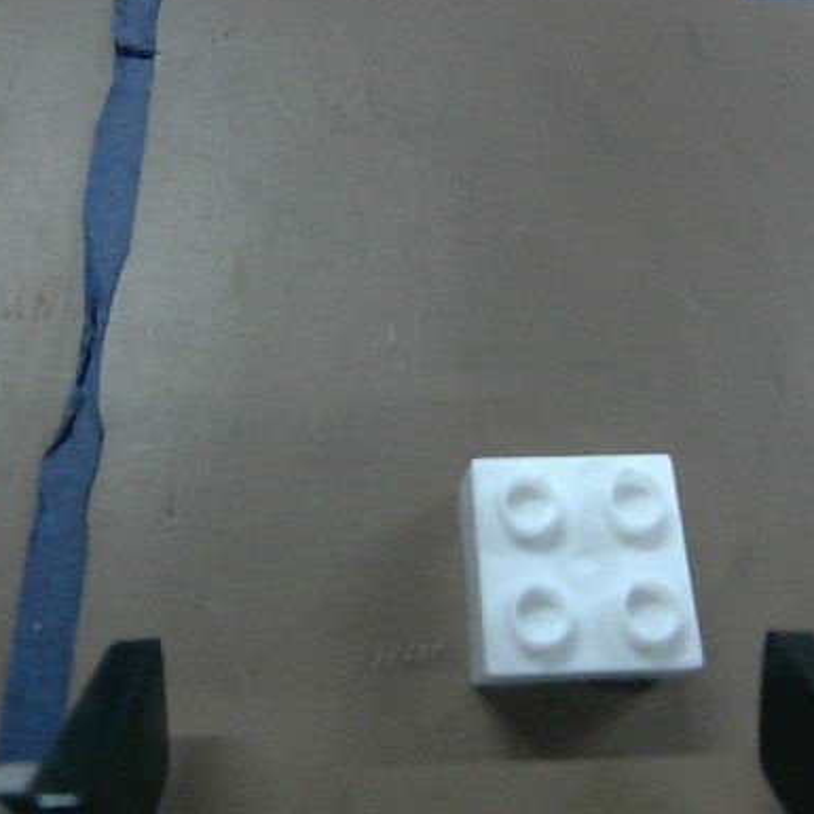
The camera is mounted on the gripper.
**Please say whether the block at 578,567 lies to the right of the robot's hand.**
Yes.

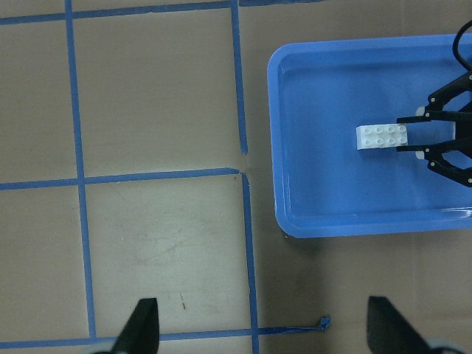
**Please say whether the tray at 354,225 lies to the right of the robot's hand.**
Yes.

